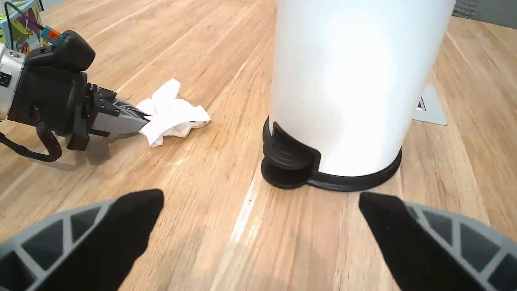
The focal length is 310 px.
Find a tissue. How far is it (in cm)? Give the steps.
Position in the image: (173, 117)
Edges: (145, 136), (187, 102)
Span in the image = sqrt((187 - 145)^2 + (136 - 102)^2) = 54 px
Actual span: about 7.3 cm
Distance = focal length * actual span / span in the image = 310 * 7.3 / 54 = 41.9 cm
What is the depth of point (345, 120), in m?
0.288
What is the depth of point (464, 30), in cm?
81.3
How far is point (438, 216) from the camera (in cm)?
8.0
